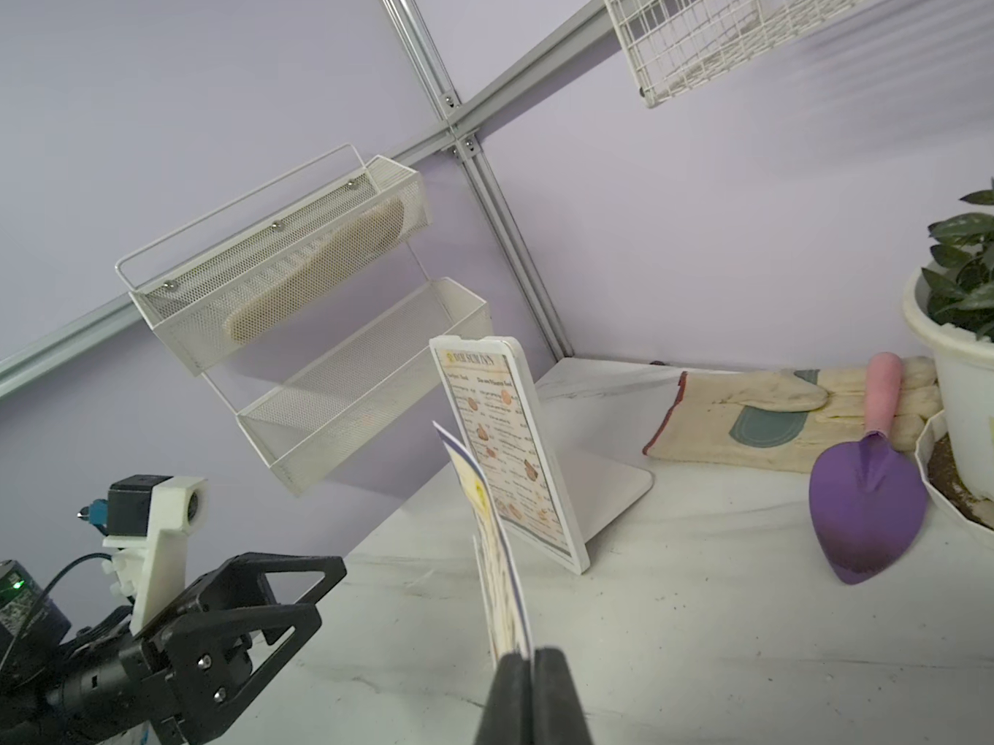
| the purple trowel at (868, 497) offset from the jaw tips along pointing direction | 22.5 centimeters |
| the purple trowel at (868, 497) offset from gripper (L/R) | 24.3 centimeters right |
